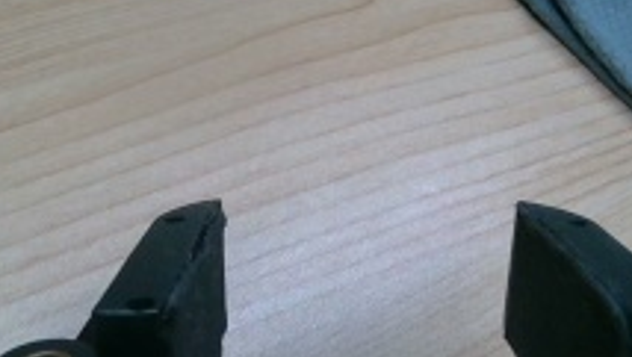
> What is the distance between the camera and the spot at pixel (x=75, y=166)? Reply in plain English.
The spot at pixel (x=75, y=166) appears at a camera distance of 13.9 centimetres.
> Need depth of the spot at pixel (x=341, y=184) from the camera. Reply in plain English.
From the viewpoint of this photo, the spot at pixel (x=341, y=184) is 14.7 centimetres away.
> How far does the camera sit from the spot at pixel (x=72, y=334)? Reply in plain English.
The spot at pixel (x=72, y=334) appears at a camera distance of 11.6 centimetres.
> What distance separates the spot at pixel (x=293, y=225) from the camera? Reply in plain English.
From where the picture was taken, the spot at pixel (x=293, y=225) is about 13.8 centimetres away.
